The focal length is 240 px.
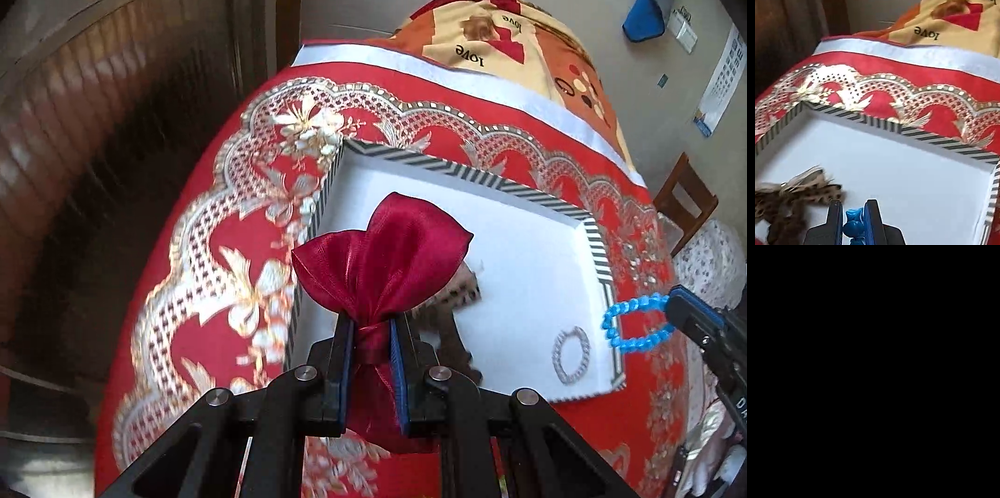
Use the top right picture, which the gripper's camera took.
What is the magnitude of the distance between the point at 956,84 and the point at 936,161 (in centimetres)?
14.5

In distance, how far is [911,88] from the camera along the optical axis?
409 millimetres

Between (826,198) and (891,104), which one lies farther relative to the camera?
(891,104)

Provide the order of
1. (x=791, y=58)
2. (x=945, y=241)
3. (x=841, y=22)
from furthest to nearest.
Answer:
(x=841, y=22)
(x=791, y=58)
(x=945, y=241)

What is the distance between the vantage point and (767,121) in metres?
0.420

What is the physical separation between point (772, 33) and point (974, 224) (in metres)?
0.665

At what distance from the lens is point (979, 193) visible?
0.921 ft

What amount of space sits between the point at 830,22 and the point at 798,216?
2.291 feet

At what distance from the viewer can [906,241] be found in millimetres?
242

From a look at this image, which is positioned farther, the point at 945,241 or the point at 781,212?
the point at 781,212

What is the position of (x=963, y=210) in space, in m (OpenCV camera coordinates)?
(0.109, 0.104, 0.265)

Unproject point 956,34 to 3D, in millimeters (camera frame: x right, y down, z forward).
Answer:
(162, -178, 443)

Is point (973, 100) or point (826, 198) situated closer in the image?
point (826, 198)

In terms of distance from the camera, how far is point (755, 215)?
0.261m

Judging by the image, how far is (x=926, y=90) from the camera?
1.312 ft

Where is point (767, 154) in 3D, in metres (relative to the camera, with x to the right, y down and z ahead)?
(-0.169, 0.047, 0.338)

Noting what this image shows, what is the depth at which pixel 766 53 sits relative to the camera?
24.06 inches

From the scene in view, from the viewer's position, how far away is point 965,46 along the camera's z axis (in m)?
0.419

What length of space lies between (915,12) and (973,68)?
0.853 ft

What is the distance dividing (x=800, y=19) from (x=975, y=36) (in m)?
0.525

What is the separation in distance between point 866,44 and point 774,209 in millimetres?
367

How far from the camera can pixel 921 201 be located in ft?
0.918

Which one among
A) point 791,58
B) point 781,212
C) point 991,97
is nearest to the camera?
point 781,212
